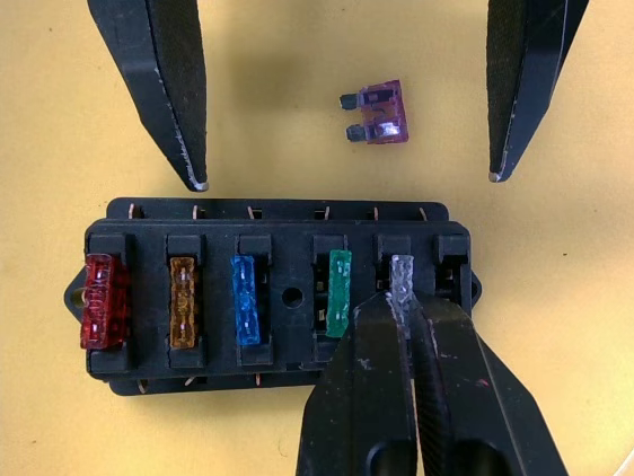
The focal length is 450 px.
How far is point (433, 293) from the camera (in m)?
0.110
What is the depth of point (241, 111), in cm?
13.2
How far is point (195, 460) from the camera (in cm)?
12.2
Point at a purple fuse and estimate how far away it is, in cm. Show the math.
Position in the image: (379, 102)
Edges: (369, 86), (378, 143)
Size in pixels = √((378 − 369)² + (143 − 86)²) = 58 px
Actual size ≈ 1.7 cm
Depth = focal length × actual size / size in pixels = 450 × 1.7 / 58 = 13.2 cm
